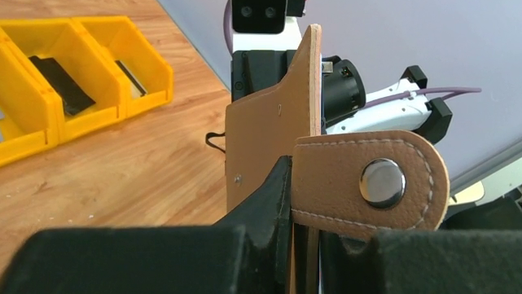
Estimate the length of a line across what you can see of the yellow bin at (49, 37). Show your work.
Physical span ≈ 18.4 cm
Opposite edges: (38, 19), (103, 126)
Span in the image = √((103 - 38)² + (126 - 19)²) = 125 px
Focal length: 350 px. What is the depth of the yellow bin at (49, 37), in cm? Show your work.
Depth = focal length · physical span / span in the image = 350 · 18.4 / 125 = 51.5 cm
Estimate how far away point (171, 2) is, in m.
1.01
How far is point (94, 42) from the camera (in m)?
0.57
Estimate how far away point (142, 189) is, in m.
0.57
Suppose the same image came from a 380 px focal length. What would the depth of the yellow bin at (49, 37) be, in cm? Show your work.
Depth = focal length · physical span / span in the image = 380 · 18.4 / 125 = 55.9 cm
